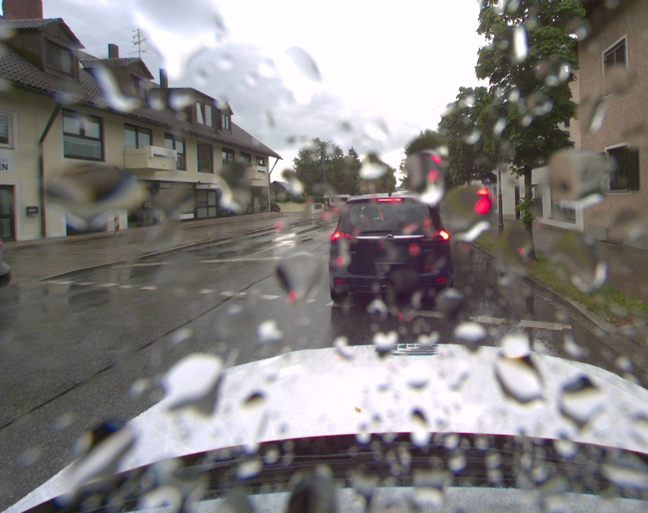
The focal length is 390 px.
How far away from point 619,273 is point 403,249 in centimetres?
448

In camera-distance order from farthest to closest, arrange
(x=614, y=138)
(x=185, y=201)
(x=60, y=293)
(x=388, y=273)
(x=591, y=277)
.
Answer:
1. (x=185, y=201)
2. (x=614, y=138)
3. (x=60, y=293)
4. (x=591, y=277)
5. (x=388, y=273)

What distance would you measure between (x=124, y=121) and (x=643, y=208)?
77.4 feet

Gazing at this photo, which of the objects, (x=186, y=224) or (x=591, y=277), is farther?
(x=186, y=224)

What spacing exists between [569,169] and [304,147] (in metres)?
50.8

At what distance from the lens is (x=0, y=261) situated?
7.45 meters

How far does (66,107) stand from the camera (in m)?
18.8

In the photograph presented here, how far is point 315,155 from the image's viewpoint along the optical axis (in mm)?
58035

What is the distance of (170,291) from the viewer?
7710 millimetres

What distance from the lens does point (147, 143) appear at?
78.6 ft

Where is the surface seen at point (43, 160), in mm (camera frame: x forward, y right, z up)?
(18069, -11157, 4025)

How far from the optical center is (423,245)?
497cm

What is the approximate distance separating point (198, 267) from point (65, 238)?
814 centimetres

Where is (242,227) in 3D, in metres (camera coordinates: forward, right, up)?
(25.51, -4.79, 1.86)

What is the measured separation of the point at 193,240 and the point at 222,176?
1505 centimetres

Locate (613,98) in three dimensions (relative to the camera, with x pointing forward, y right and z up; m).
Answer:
(9.16, 8.28, 4.37)

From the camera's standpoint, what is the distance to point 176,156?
23944mm

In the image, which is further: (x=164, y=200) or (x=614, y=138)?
(x=164, y=200)

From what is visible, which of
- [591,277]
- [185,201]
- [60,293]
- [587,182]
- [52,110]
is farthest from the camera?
[185,201]

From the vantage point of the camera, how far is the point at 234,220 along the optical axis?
31502 millimetres

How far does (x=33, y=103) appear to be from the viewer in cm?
1745

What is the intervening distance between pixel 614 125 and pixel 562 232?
17.2 ft

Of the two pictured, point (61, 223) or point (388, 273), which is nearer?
point (388, 273)
